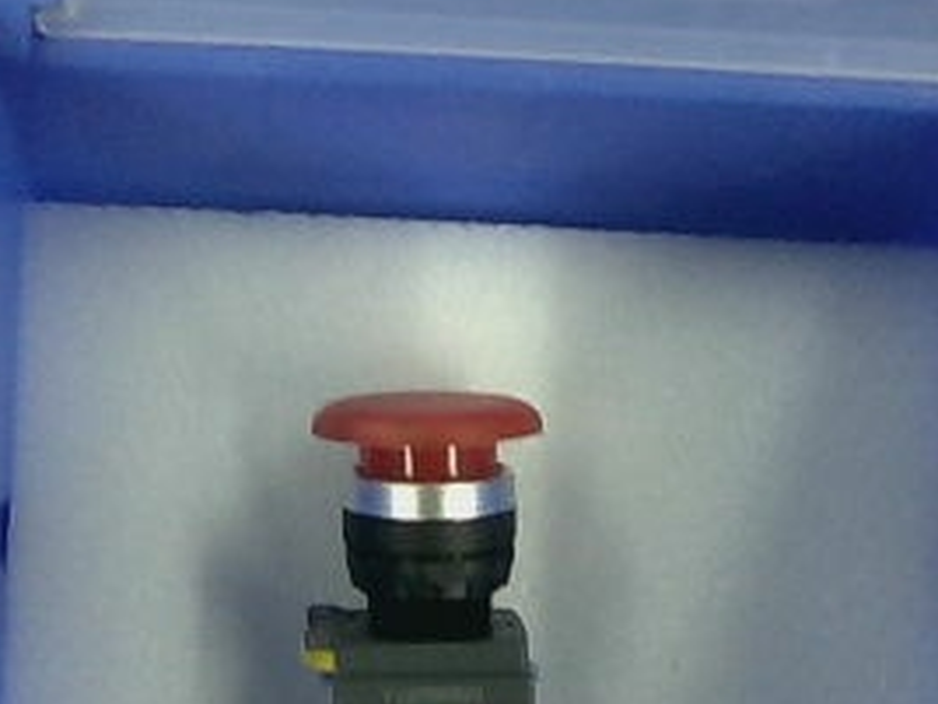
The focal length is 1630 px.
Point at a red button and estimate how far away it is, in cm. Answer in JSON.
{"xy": [418, 436], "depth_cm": 26.1}
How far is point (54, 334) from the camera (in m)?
0.289
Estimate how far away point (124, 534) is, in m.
0.289
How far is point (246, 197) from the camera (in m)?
0.292
